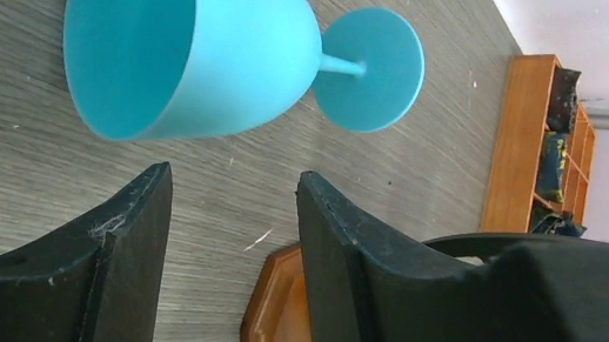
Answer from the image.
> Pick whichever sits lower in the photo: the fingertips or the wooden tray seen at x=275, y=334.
the wooden tray seen at x=275, y=334
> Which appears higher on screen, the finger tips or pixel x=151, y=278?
the finger tips
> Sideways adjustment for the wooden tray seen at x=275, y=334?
right: 0.024 m
